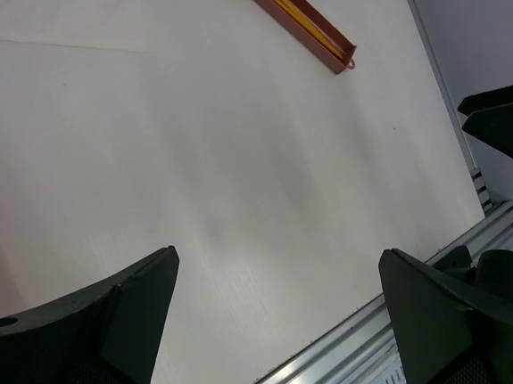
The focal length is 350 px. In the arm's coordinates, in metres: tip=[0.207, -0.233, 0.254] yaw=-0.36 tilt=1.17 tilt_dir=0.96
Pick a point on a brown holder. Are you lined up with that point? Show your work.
Brown holder: at (337, 64)
Spot straight below the gripper: (160, 279)
Offset right in the picture: about 0.219 m
Offset up in the picture: about 0.312 m
Picture right, in the arm's axes = (cos(yaw), sin(yaw)) = (cos(-0.36), sin(-0.36)) = (0.936, -0.352)
Picture up, in the arm's axes = (-sin(yaw), cos(yaw)) = (0.352, 0.936)
Move = offset right * picture right + offset up * picture up = 0.219 * (0.936, -0.352) + 0.312 * (0.352, 0.936) = (0.315, 0.215) m
Goal = tip + move = (0.207, -0.233) + (0.315, 0.215) = (0.522, -0.018) m
Length of the move = sqrt(0.315^2 + 0.215^2) = 0.381 m
Lined up (within 0.02 m)? 0.381 >= 0.02, so no
